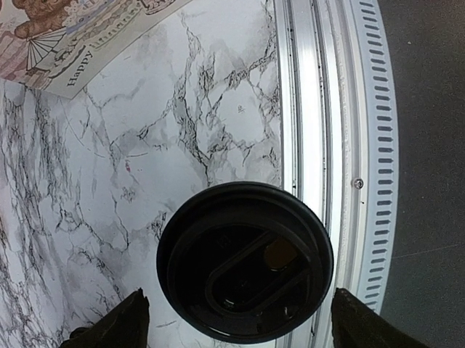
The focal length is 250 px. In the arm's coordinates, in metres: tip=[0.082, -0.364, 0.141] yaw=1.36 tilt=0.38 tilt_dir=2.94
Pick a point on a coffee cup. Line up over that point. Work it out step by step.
Coffee cup: at (245, 262)
Going straight down, the gripper lands at: (239, 293)
Gap right in the image: about 0.003 m
Gap up in the image: about 0.017 m
Image right, in the arm's axes = (cos(yaw), sin(yaw)) = (cos(1.36), sin(1.36)) = (0.209, 0.978)
Image up, in the arm's axes = (-sin(yaw), cos(yaw)) = (-0.978, 0.209)
Move = gap right * image right + gap up * image up = 0.003 * (0.209, 0.978) + 0.017 * (-0.978, 0.209) = (-0.016, 0.006) m
Goal = tip + move = (0.082, -0.364) + (-0.016, 0.006) = (0.066, -0.358) m
Length of the move = sqrt((-0.016)^2 + 0.006^2) = 0.017 m
Lined up to begin with (within 0.02 m)? 0.017 < 0.02, so yes
